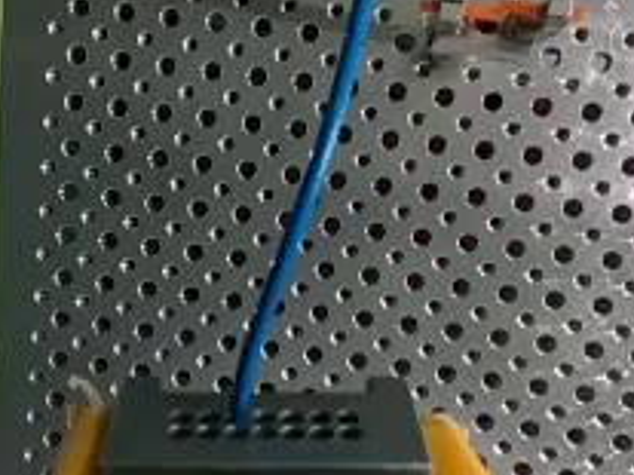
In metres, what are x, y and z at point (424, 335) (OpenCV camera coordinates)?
(0.048, 0.044, 0.416)

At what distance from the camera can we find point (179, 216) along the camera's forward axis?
41.4 centimetres

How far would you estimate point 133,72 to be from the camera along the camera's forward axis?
1.331 feet

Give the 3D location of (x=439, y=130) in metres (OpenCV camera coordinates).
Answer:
(0.052, -0.045, 0.402)

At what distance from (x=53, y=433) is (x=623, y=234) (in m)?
0.278

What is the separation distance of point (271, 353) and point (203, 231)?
65mm

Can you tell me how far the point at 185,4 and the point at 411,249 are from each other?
0.144 m

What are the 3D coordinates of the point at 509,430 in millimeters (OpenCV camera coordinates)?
(87, 88, 420)

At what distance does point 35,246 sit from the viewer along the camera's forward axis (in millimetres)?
419

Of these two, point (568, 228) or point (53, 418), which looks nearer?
point (568, 228)

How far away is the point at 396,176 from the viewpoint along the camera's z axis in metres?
0.406

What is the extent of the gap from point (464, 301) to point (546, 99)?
0.301 feet

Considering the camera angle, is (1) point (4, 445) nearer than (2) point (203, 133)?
No

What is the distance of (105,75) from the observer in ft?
1.333

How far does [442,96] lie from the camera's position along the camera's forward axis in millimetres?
405

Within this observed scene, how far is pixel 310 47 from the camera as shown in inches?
15.74

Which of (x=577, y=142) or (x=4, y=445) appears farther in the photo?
(x=4, y=445)

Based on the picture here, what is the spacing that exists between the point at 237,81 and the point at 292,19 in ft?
0.113

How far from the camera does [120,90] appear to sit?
0.407m

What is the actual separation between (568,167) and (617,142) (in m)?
0.022

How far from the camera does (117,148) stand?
1.359ft
